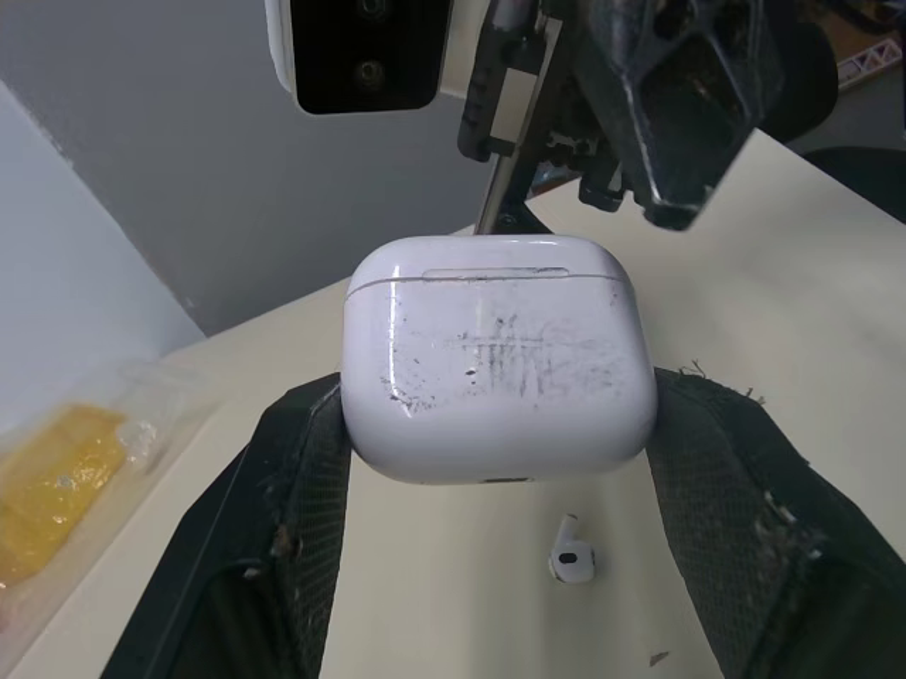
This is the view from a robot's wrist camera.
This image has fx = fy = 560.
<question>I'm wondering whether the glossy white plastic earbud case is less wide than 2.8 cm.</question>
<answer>no</answer>
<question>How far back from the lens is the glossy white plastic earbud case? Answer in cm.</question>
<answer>8.7 cm</answer>
